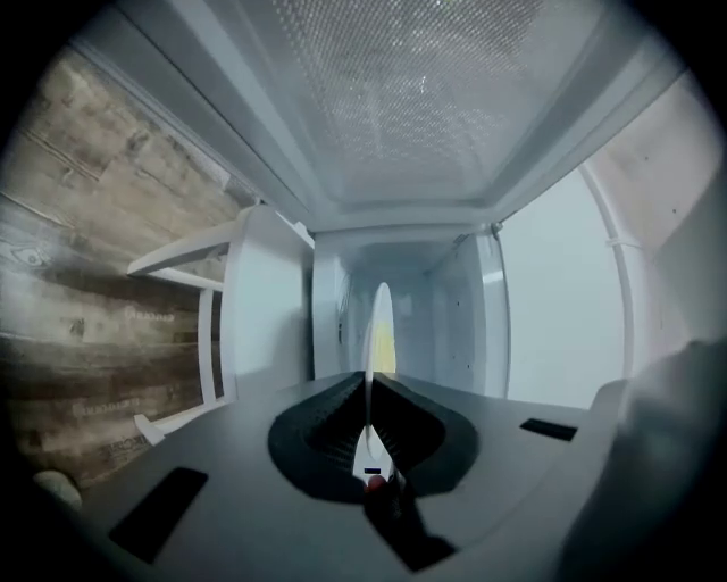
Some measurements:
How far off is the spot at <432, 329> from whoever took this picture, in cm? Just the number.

41.1

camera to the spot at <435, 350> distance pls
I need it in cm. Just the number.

40.0

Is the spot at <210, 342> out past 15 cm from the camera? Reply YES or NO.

YES.

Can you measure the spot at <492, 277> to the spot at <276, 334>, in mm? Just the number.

245

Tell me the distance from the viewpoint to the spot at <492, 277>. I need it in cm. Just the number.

17.5

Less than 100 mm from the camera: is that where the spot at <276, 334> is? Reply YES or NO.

NO.

